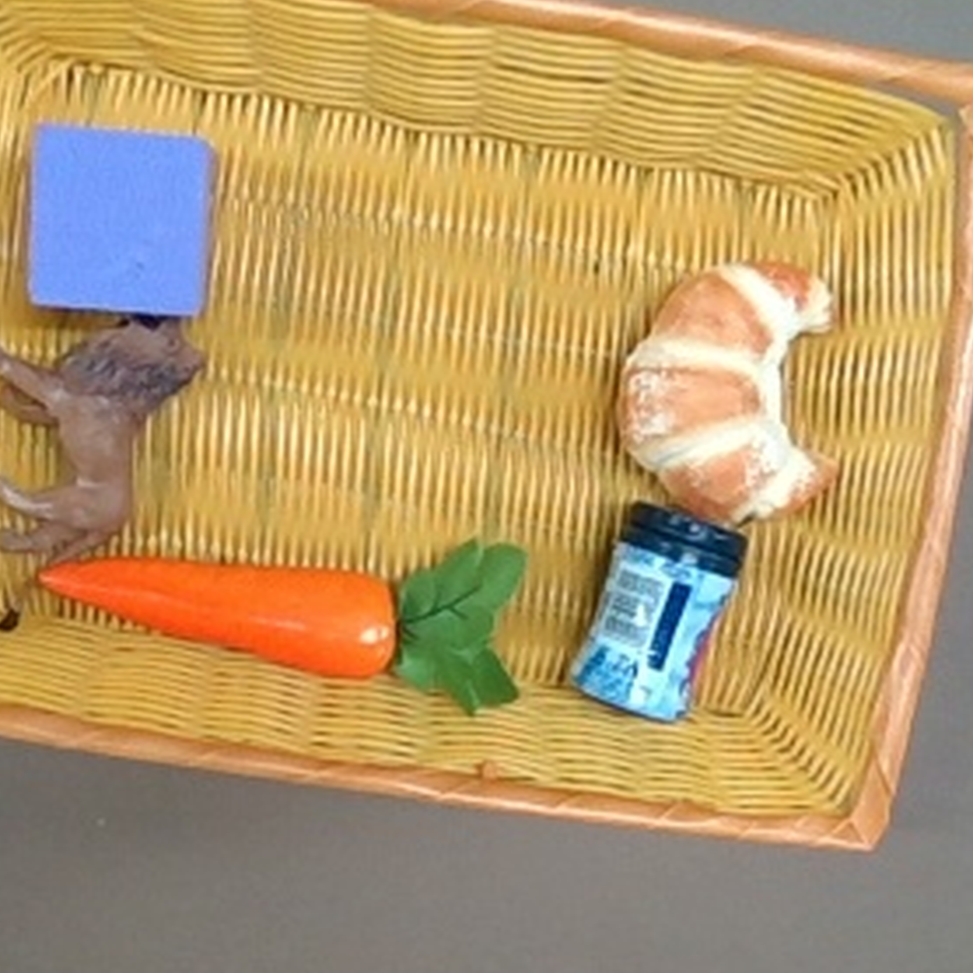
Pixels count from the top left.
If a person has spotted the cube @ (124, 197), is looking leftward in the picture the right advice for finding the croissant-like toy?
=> no
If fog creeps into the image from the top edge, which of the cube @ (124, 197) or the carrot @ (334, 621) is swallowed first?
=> the cube
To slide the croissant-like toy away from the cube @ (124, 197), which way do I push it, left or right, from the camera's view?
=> right
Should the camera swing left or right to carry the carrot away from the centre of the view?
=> right
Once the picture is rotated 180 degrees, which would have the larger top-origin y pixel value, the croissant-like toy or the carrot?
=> the croissant-like toy
